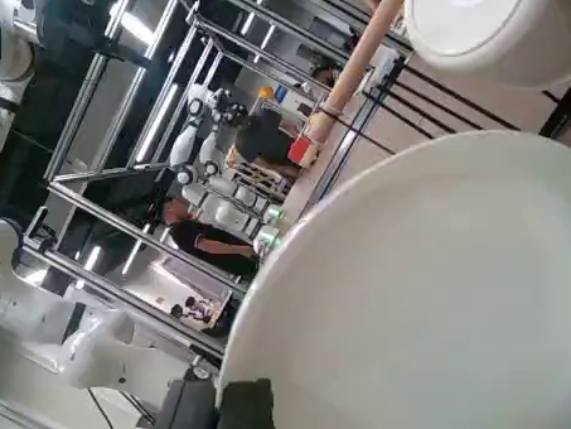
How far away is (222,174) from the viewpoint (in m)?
3.911

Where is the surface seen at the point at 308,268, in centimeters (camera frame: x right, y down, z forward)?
(0.7, 1.7, 15.1)

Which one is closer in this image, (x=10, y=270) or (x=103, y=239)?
(x=10, y=270)

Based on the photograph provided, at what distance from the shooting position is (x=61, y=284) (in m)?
5.453

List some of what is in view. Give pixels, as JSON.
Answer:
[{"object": "white plate", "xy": [450, 323]}]

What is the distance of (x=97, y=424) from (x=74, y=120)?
4.274 metres

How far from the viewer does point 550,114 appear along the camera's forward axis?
44.0 centimetres

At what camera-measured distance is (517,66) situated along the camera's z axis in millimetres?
280

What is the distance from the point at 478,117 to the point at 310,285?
1.762 feet

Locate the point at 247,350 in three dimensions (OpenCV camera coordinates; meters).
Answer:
(-0.012, 0.041, 0.146)

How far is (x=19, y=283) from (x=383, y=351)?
3.305ft

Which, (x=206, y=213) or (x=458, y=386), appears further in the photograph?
(x=206, y=213)

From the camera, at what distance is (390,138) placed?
1.125m

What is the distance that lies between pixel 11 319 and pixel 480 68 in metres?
0.997

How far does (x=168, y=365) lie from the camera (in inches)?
39.33

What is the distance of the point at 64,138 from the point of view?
234.7 centimetres

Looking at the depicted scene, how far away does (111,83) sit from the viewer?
16.697ft

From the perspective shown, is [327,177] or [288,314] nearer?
[288,314]
